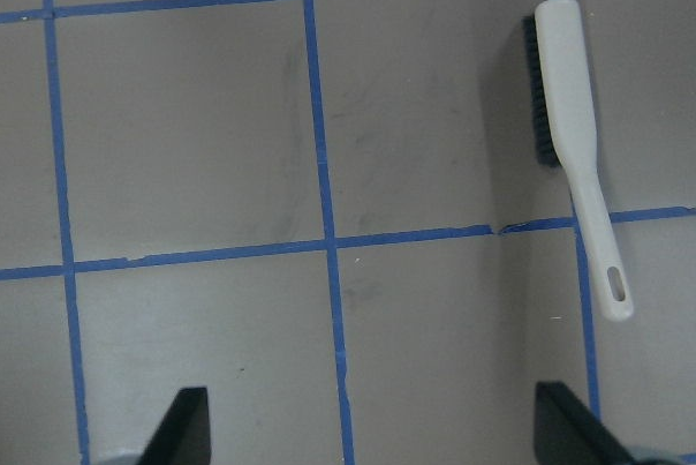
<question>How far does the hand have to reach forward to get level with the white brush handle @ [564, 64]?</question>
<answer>12.6in</answer>
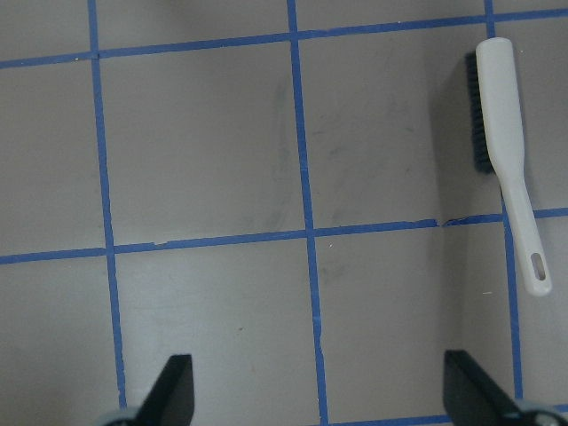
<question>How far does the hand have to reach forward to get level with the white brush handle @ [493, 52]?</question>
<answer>12.2in</answer>
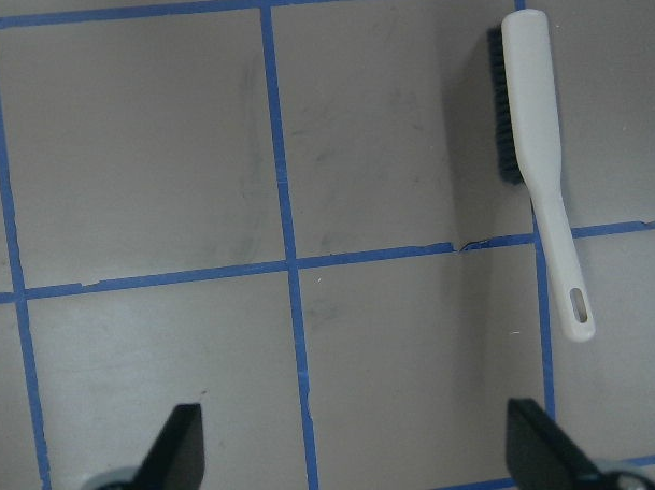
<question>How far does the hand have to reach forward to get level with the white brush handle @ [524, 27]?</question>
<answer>11.0in</answer>
